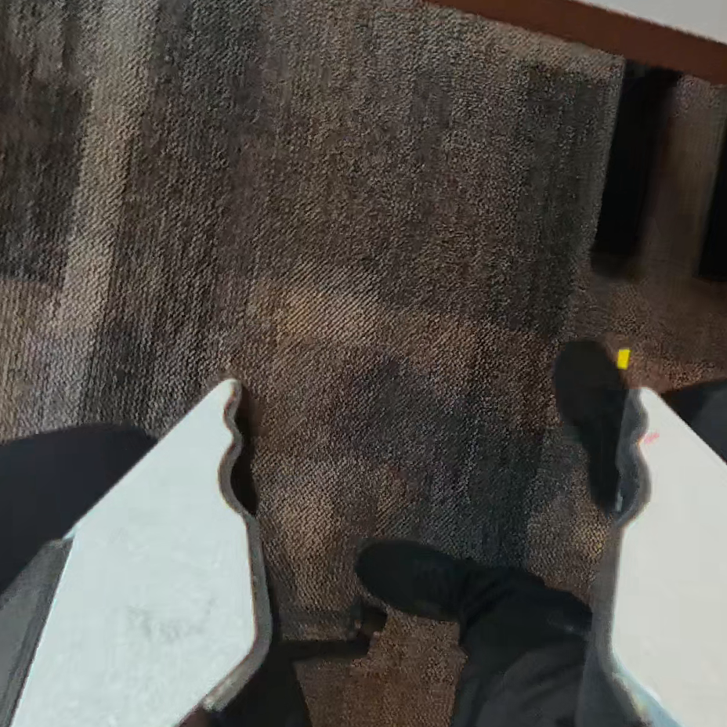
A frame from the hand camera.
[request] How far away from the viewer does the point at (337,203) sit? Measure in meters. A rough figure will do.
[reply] About 1.02 meters.
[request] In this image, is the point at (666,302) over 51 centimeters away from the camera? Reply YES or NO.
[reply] YES.
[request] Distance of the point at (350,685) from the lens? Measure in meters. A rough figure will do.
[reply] About 0.95 meters.
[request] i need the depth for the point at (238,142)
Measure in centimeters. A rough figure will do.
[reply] About 102 centimeters.
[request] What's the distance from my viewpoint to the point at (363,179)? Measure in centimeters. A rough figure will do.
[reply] About 102 centimeters.
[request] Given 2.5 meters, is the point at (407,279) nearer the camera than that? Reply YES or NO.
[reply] YES.
